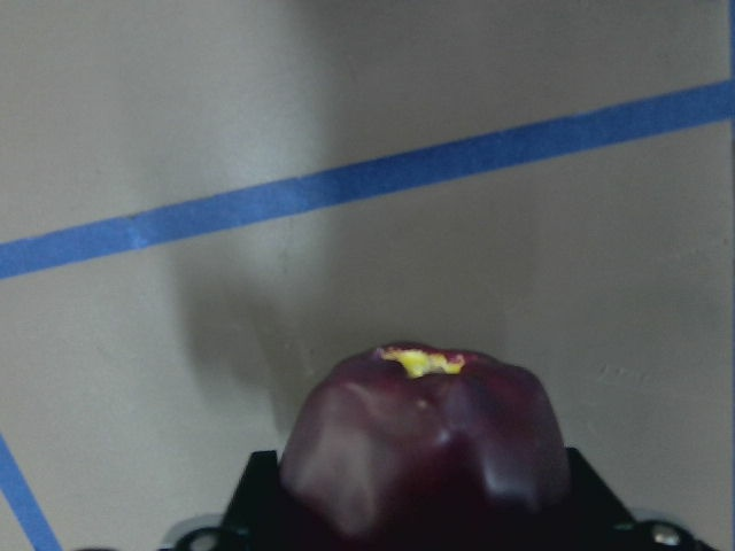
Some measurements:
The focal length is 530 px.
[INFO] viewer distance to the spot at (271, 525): 5 in.
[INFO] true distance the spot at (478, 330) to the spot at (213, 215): 3 in.
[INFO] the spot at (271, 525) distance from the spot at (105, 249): 3 in.
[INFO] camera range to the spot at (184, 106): 5 in.
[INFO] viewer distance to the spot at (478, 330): 6 in.
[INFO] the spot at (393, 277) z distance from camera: 6 in.
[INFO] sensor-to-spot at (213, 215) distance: 6 in.
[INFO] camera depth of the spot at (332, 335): 6 in.
